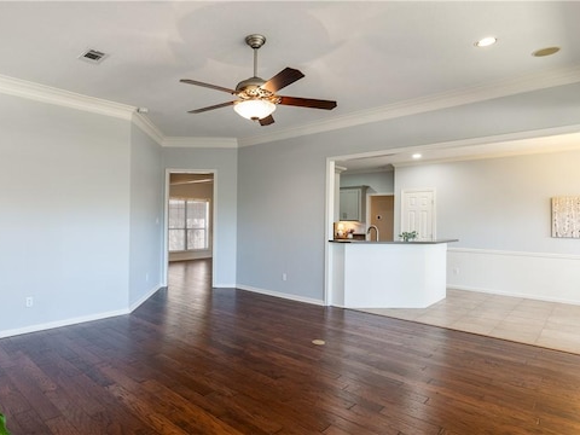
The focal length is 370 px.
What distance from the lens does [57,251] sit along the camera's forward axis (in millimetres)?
4076

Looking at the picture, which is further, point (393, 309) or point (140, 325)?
point (393, 309)

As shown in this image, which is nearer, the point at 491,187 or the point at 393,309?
the point at 393,309

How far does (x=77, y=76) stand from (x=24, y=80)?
617mm

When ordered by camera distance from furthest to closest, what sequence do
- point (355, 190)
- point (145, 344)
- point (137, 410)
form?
1. point (355, 190)
2. point (145, 344)
3. point (137, 410)

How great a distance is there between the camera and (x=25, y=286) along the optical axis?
3.82 meters

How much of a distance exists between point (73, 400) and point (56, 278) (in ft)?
6.83

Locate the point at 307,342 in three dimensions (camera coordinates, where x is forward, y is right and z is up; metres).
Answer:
(3.92, 0.17, -1.33)

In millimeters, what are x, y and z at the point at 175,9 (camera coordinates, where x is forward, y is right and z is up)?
(2526, -815, 1481)

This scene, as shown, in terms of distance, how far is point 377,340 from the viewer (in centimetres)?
409

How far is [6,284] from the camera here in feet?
12.0

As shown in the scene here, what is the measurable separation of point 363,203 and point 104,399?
772 centimetres

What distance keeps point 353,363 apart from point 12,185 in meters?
3.98

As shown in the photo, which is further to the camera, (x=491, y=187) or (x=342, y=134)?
(x=491, y=187)

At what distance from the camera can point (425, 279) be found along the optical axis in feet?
18.8

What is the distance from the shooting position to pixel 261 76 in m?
3.73

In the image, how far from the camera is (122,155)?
4688 mm

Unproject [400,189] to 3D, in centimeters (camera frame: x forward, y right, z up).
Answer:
(824, 236, 62)

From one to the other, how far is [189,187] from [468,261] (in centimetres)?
761

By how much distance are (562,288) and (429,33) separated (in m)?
5.48

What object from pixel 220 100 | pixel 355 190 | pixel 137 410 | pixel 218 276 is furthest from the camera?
pixel 355 190

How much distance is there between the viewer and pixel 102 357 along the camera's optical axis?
3266 millimetres

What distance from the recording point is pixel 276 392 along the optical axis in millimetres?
2791
